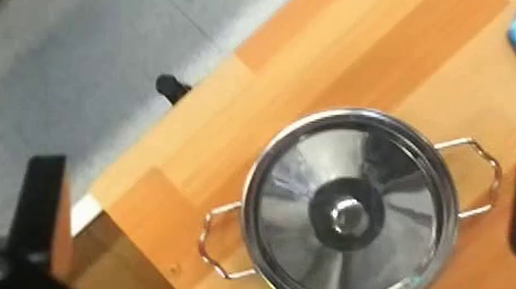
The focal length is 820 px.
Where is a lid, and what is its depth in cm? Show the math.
Pixel: (350, 192)
Opposite edges: (261, 155), (437, 272)
Apparent span = √((437 - 261)² + (272 - 155)²) = 211 px
Real span ≈ 10.1 cm
Distance = focal length × real span / apparent span = 820 × 10.1 / 211 = 39.3 cm
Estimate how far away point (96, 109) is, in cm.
101.6
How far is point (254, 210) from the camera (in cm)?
41.0
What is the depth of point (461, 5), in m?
0.421
